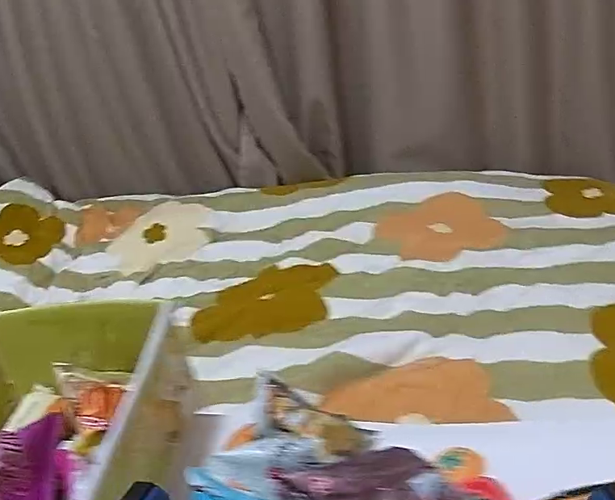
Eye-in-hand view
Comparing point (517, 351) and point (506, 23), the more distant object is point (506, 23).
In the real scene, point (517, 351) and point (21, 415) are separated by 25.9 inches, point to point.
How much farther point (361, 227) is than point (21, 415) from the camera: 25.4 inches.
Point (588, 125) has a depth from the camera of 48.7 inches.
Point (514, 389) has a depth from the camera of 24.3 inches.
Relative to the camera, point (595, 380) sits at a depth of 23.4 inches.
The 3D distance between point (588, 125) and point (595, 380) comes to 36.9 inches.
